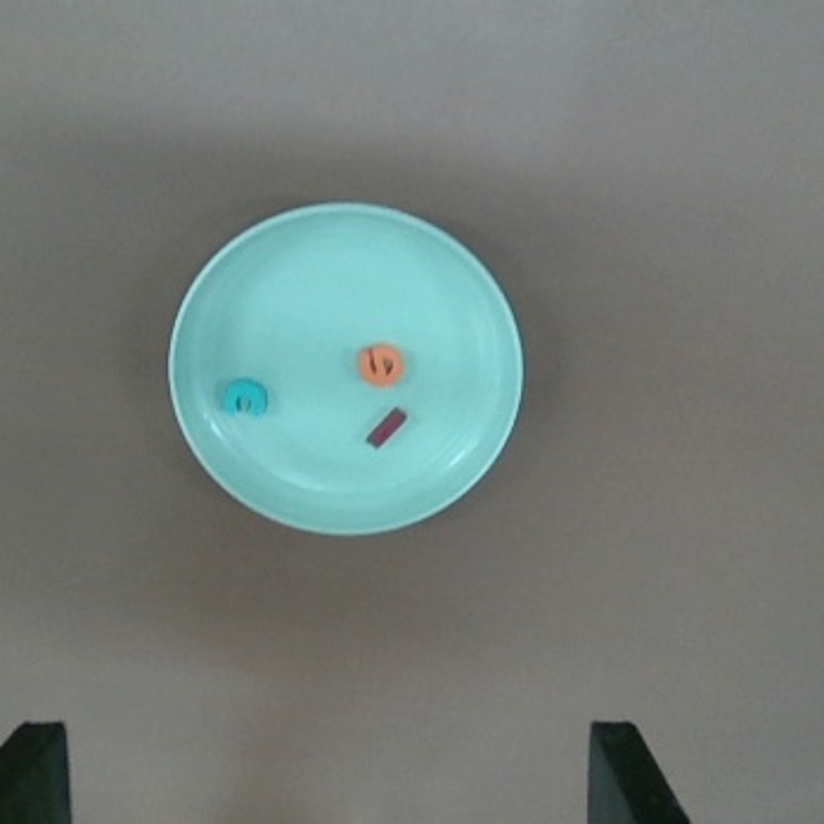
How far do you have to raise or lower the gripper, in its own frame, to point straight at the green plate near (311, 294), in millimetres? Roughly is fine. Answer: 89 up
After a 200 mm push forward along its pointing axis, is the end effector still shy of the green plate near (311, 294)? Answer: yes
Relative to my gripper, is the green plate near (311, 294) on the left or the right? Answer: left
